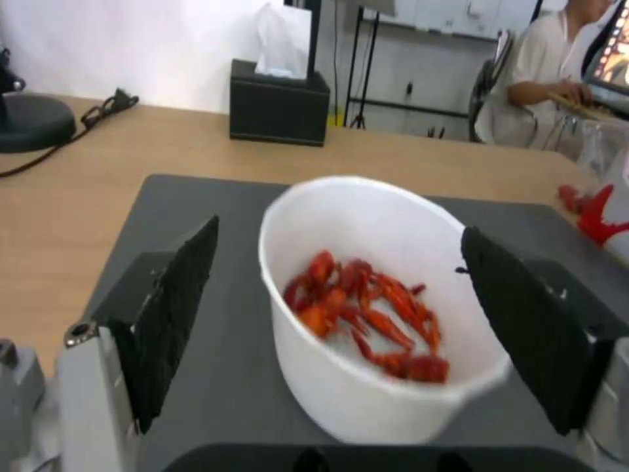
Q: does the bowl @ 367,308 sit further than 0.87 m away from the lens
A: no
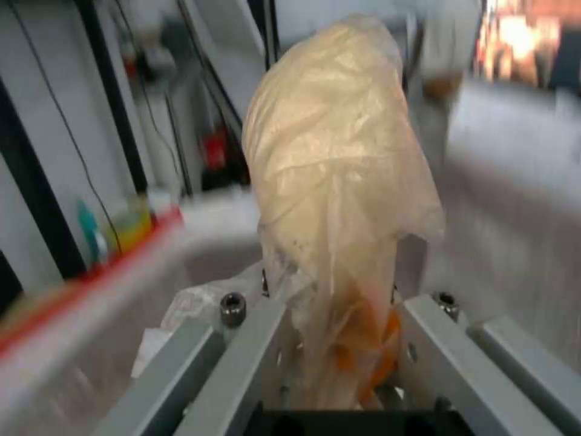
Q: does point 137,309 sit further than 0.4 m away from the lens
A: no
